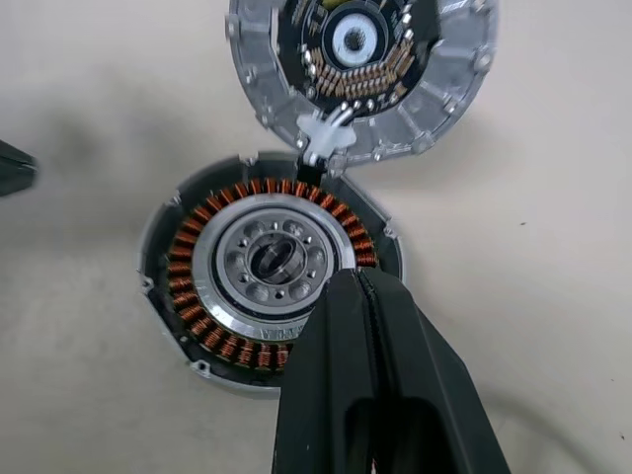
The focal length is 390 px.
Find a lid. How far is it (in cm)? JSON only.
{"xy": [358, 81], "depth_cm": 14.1}
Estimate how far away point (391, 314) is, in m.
0.071
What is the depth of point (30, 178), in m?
0.129
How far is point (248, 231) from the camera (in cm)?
14.3
